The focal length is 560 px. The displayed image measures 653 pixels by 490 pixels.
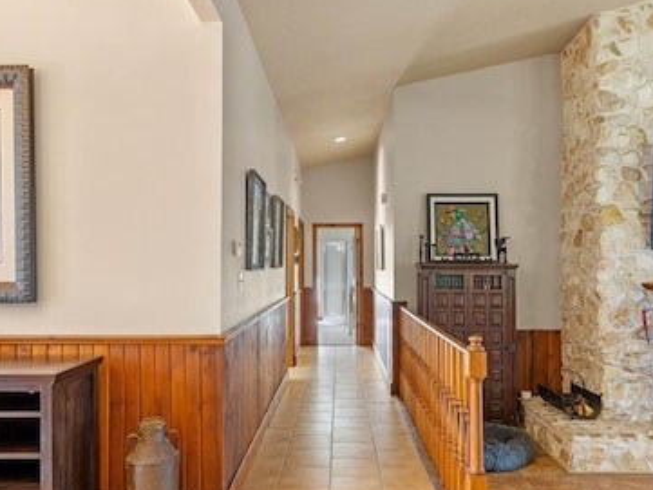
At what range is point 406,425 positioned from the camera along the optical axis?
4472mm

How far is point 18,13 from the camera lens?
9.38 feet

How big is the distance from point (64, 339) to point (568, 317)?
4.23 metres

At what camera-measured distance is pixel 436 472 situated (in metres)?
3.27

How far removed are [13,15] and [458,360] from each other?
2776 millimetres

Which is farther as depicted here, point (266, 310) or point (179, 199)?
point (266, 310)

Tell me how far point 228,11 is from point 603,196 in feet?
10.3

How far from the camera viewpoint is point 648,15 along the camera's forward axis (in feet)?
14.6

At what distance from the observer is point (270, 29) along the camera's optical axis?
3983 mm

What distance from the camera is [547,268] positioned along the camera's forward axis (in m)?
5.35

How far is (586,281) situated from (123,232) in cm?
373

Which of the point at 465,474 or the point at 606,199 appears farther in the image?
the point at 606,199

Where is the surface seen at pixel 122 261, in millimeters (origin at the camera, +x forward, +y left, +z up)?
(2817, 1019, -87)

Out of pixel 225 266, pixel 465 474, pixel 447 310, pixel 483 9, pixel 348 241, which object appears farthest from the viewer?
pixel 348 241

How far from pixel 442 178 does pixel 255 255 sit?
243 cm

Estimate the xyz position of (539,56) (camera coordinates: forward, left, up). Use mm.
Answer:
(5444, -2058, 1798)

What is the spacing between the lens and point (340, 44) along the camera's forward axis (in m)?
4.43

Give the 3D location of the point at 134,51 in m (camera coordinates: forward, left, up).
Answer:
(2.86, 0.95, 0.95)

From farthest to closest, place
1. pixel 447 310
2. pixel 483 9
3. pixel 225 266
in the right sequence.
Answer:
pixel 447 310 > pixel 483 9 > pixel 225 266

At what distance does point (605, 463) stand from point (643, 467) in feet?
0.87

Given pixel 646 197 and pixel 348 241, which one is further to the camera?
pixel 348 241

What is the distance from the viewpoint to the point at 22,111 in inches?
110

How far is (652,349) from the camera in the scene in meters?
4.29
